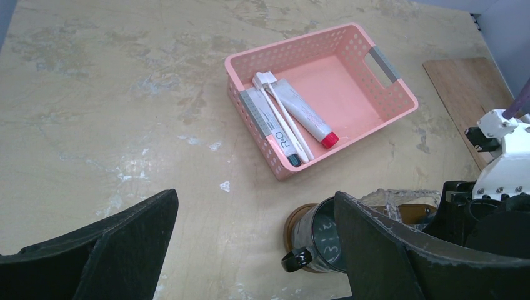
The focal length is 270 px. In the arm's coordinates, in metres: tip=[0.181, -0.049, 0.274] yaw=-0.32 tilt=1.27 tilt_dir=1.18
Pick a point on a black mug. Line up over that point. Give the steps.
Black mug: pixel (315, 253)
Going straight down, the gripper lands at: (218, 242)
Error right in the image ≈ 0.103 m
Error up in the image ≈ -0.019 m
Image right, in the arm's axes = (cos(yaw), sin(yaw)) = (cos(-0.32), sin(-0.32)) = (0.949, -0.315)
Image up, in the arm's axes = (-sin(yaw), cos(yaw)) = (0.315, 0.949)
Move = error right × image right + error up × image up = 0.103 × (0.949, -0.315) + (-0.019) × (0.315, 0.949) = (0.092, -0.050) m
Target = tip + move = (0.181, -0.049) + (0.092, -0.050) = (0.273, -0.099) m
Length of the move = √(0.092² + (-0.050)²) = 0.105 m
Lined up before the move (within 0.02 m)? 0.105 ≥ 0.02, so no
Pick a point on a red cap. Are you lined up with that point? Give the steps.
Red cap: pixel (330, 140)
Going straight down, the gripper lands at: (218, 242)
Error right in the image ≈ 0.177 m
Error up in the image ≈ 0.174 m
Image right, in the arm's axes = (cos(yaw), sin(yaw)) = (cos(-0.32), sin(-0.32)) = (0.949, -0.315)
Image up, in the arm's axes = (-sin(yaw), cos(yaw)) = (0.315, 0.949)
Move = error right × image right + error up × image up = 0.177 × (0.949, -0.315) + 0.174 × (0.315, 0.949) = (0.223, 0.109) m
Target = tip + move = (0.181, -0.049) + (0.223, 0.109) = (0.404, 0.060) m
Length of the move = √(0.223² + 0.109²) = 0.248 m
Lined up (within 0.02 m)? 0.248 ≥ 0.02, so no
